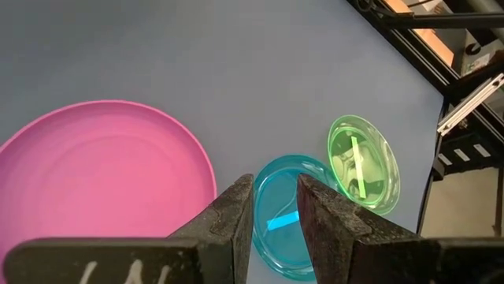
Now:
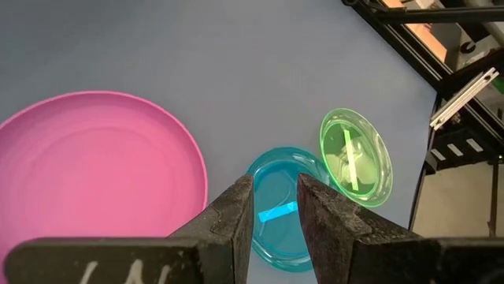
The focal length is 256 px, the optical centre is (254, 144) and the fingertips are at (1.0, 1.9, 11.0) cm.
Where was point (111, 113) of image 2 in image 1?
[120, 121]
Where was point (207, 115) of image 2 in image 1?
[215, 122]
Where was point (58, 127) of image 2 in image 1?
[69, 136]
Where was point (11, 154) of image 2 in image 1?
[24, 163]
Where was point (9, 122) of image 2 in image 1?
[20, 133]
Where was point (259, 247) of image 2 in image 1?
[269, 257]
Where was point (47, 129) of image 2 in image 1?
[58, 139]
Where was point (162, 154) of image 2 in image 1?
[171, 161]
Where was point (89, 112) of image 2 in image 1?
[98, 121]
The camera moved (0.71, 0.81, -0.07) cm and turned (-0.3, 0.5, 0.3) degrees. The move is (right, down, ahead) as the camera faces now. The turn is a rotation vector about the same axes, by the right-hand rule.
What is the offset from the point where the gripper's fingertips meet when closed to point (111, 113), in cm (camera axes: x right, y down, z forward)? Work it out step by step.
In image 1: (120, 121)
Lens distortion: small
With the camera's turn undone = (120, 121) rotated by (0.3, -0.5, -0.3) degrees = (117, 120)
Parallax in y = 120 − 113 = 7 px, too small to triangulate
Depth ≈ 26.2 cm
Right of the camera = (x − centre x) × depth / focal length = (111 − 254) × 26.2 / 256 = -14.6 cm
Down from the camera = (y − centre y) × depth / focal length = (113 − 144) × 26.2 / 256 = -3.2 cm
From the fingertips = (right, down, depth) − fingertips = (-14.6, -3.2, 26.2) − (1.0, 1.9, 11.0) = (-15.6, -5.1, 15.2) cm
Between the fingers? no
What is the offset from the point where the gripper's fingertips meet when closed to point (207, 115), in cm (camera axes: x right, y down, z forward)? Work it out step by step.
In image 1: (215, 122)
Lens distortion: small
With the camera's turn undone = (215, 122) rotated by (0.3, -0.5, -0.3) degrees = (213, 121)
Parallax in x = 213 − 207 = 6 px, too small to triangulate
Depth ≈ 31.8 cm
Right of the camera = (x − centre x) × depth / focal length = (207 − 254) × 31.8 / 256 = -5.8 cm
Down from the camera = (y − centre y) × depth / focal length = (115 − 144) × 31.8 / 256 = -3.6 cm
From the fingertips = (right, down, depth) − fingertips = (-5.8, -3.6, 31.8) − (1.0, 1.9, 11.0) = (-6.8, -5.5, 20.8) cm
Between the fingers? no
